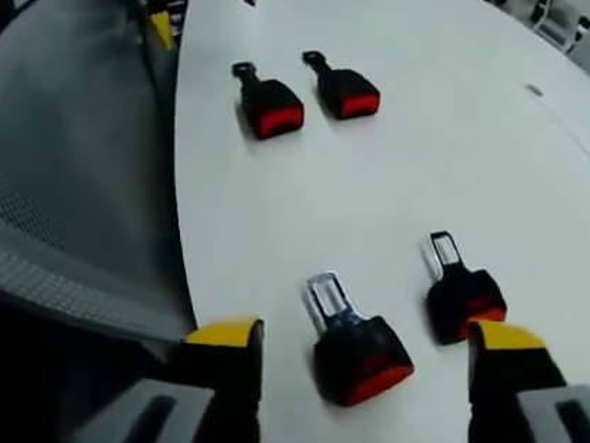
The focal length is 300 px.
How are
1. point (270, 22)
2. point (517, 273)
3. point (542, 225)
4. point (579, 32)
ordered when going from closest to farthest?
point (517, 273) < point (542, 225) < point (270, 22) < point (579, 32)

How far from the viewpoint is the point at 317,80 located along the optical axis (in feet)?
1.08

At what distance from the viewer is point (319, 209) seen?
0.24 m

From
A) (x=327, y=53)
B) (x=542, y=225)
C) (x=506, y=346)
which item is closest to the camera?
(x=506, y=346)

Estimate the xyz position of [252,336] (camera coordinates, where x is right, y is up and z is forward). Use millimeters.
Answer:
(-15, -39, 97)

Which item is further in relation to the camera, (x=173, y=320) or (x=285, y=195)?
(x=285, y=195)

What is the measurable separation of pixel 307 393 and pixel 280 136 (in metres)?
0.22

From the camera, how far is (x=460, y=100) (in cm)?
34.5

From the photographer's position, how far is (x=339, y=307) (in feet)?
0.65

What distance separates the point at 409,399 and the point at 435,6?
90.3 cm

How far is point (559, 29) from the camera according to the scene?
1.46 meters

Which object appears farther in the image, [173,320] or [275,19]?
[275,19]

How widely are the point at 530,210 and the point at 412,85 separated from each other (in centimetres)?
22.7

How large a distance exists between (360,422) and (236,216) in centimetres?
17.3

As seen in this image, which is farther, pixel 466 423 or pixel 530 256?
pixel 530 256

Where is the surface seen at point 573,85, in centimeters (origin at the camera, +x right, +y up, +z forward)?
(71.2, 34.4, 47.1)

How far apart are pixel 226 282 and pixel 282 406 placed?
92 millimetres

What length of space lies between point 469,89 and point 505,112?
66 millimetres

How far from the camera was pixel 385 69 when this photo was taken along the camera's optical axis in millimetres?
372

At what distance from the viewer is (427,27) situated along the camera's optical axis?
1.632 feet

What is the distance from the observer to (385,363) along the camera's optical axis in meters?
0.15

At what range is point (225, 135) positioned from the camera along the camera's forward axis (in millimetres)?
284

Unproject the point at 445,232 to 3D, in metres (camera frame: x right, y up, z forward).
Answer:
(0.120, -0.011, 0.224)
